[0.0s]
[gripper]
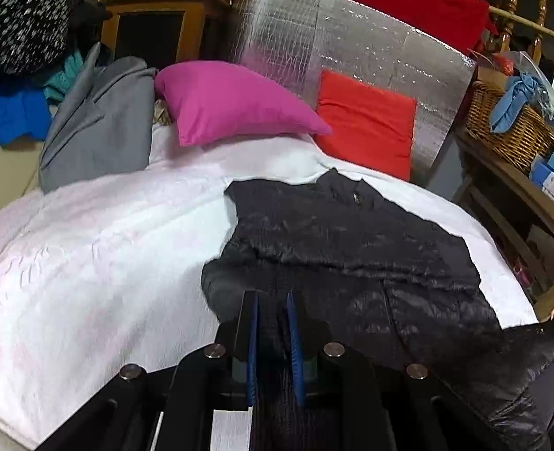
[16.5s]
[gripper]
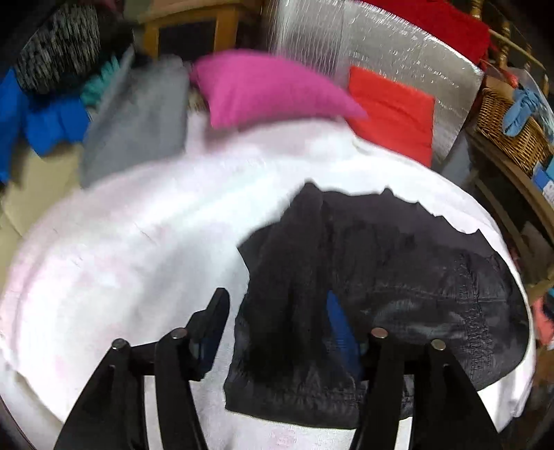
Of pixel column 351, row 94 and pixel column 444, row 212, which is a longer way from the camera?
Pixel column 351, row 94.

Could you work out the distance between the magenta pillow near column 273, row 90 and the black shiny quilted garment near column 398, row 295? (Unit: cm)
38.9 centimeters.

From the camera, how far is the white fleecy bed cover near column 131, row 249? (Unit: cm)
23.1 centimeters.

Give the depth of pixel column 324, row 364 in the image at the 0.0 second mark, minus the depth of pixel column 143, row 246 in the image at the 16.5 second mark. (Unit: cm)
-16.2 centimeters.

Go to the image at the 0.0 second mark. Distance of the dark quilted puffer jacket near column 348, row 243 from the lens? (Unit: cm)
43.8 centimeters.

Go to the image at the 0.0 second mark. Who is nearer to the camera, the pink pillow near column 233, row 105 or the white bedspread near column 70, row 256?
The white bedspread.

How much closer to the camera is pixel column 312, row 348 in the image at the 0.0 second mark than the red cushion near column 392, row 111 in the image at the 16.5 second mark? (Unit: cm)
51.5 centimeters.

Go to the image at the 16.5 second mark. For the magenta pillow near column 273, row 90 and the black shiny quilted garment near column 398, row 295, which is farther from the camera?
The magenta pillow.

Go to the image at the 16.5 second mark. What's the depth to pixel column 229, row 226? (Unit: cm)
27.8 centimeters.

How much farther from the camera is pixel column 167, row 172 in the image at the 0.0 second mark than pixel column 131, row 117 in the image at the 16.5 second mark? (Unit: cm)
21.1 centimeters.

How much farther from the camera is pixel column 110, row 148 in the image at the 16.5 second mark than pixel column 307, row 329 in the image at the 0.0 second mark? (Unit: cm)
22.1 centimeters.

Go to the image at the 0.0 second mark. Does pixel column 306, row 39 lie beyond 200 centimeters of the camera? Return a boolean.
False

